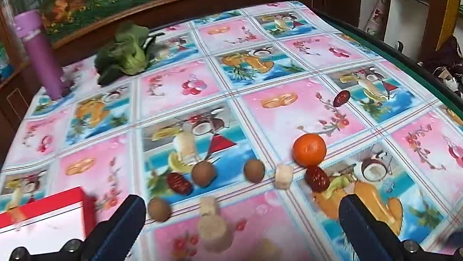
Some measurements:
Estimate the smaller-looking orange @ [309, 151]'s real width, not how big it looks in the image. Measure in mm. Roughly is fine. Tell me briefly.
Measured across, the smaller-looking orange @ [309, 151] comes to 34 millimeters.
In this picture, how far from the camera is the smaller-looking orange @ [309, 151] (mm)? Roughly is fine. Answer in a sentence.
In camera coordinates, the smaller-looking orange @ [309, 151] has a depth of 213 millimeters.
